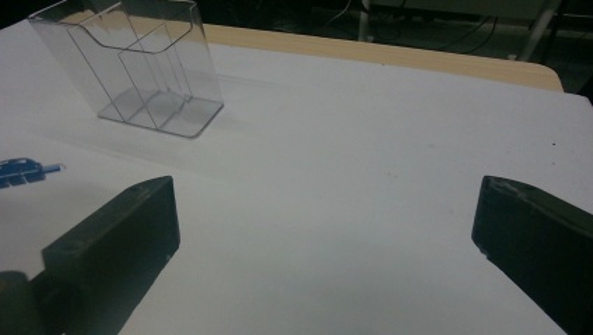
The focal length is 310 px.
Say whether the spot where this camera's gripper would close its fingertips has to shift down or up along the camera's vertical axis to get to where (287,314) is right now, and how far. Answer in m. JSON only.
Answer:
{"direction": "down", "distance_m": 0.079}

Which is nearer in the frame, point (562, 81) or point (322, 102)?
point (322, 102)

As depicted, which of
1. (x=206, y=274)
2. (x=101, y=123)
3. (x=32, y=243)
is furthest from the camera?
(x=101, y=123)

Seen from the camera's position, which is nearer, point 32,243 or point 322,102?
point 32,243

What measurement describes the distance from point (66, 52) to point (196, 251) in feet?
0.678

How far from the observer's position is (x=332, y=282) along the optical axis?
18.6cm

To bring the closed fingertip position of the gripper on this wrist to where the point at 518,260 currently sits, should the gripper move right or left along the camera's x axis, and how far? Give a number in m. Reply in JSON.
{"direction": "right", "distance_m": 0.045}

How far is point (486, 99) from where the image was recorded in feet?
0.979

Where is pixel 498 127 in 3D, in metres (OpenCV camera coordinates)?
(0.182, -0.035, 0.271)

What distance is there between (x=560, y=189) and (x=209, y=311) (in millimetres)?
260

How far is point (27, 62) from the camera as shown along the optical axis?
0.411 m

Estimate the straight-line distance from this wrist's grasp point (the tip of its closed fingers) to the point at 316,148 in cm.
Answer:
15.6

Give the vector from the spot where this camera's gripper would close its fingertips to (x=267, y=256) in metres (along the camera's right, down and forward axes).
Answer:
(-0.027, 0.052, 0.088)

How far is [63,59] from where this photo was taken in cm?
26.3

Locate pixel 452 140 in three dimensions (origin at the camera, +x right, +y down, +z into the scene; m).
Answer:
(0.136, -0.023, 0.264)

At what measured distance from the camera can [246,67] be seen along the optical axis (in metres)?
0.366

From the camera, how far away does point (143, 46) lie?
249 millimetres

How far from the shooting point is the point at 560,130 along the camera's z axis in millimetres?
264

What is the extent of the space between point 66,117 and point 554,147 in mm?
465

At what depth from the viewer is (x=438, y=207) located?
0.218 meters

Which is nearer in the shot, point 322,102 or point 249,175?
point 249,175

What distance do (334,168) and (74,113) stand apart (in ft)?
0.935

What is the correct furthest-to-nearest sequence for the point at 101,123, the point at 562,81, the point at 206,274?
the point at 562,81, the point at 101,123, the point at 206,274

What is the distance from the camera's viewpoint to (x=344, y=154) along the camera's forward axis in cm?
26.0

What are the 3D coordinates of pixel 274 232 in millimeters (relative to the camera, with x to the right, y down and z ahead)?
(-15, 46, 212)

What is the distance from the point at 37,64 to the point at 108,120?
0.199m

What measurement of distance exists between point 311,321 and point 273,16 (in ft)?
6.648
